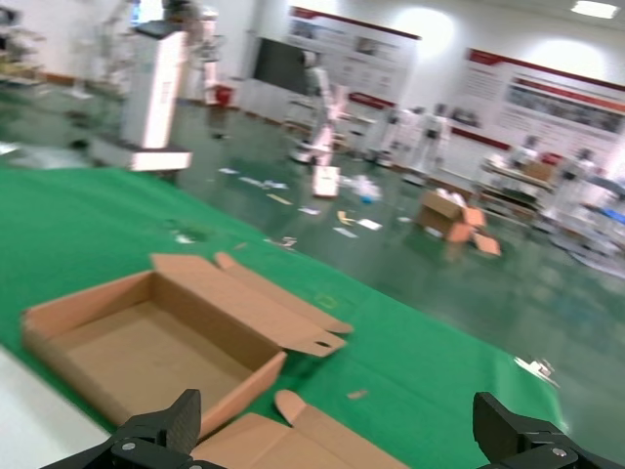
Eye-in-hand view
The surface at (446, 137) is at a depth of 597.9 centimeters.
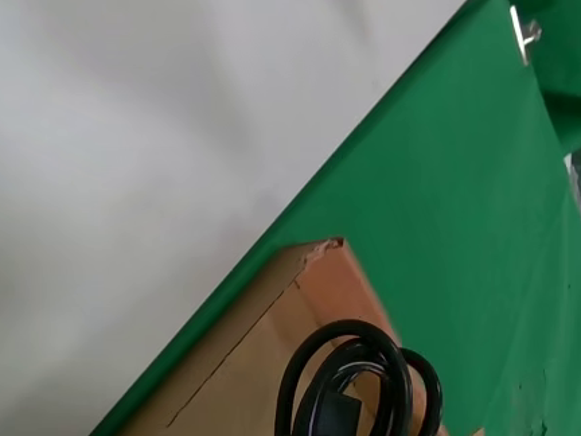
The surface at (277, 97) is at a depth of 34.9 centimeters.
